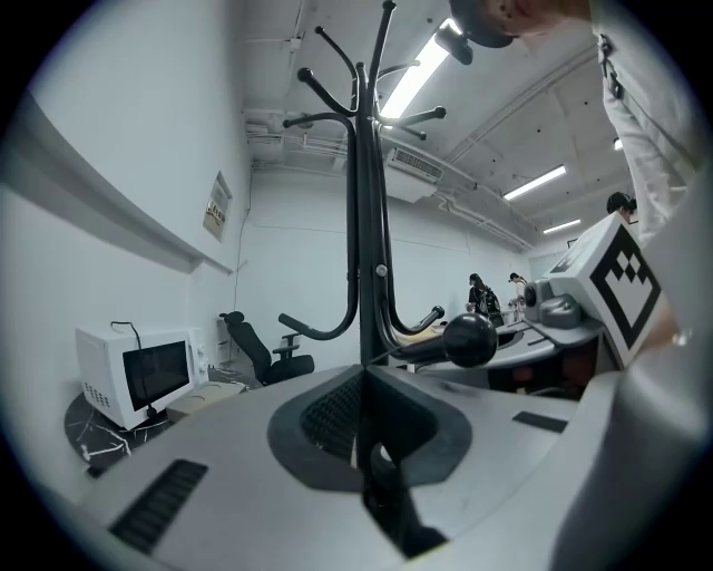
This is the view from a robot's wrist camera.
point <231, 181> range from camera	1335 mm
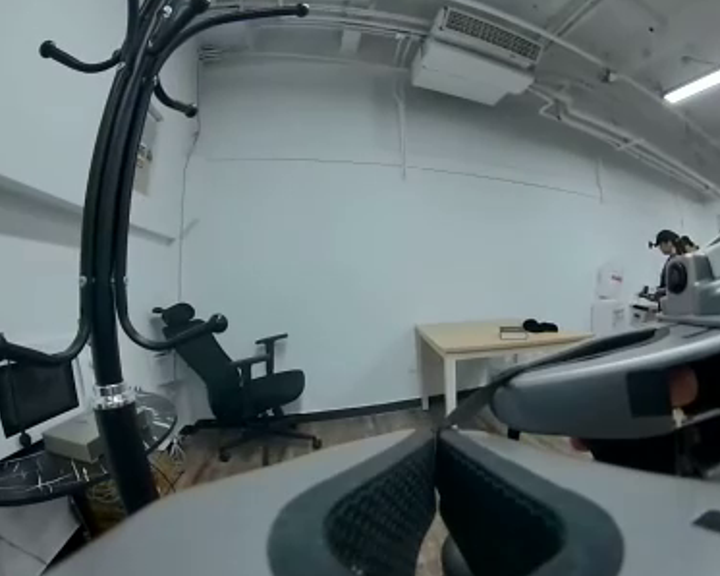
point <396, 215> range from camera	2372 mm
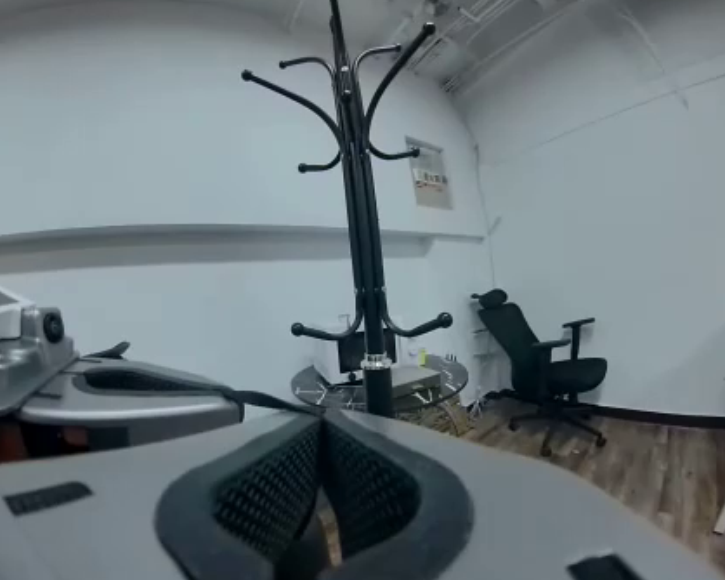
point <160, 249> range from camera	1018 mm
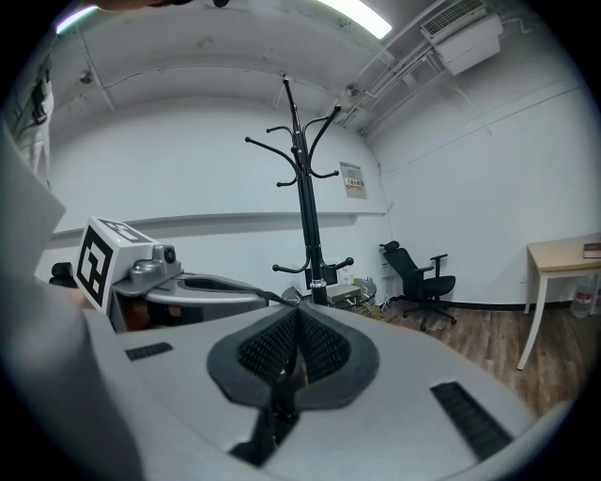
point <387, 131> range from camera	1860 mm
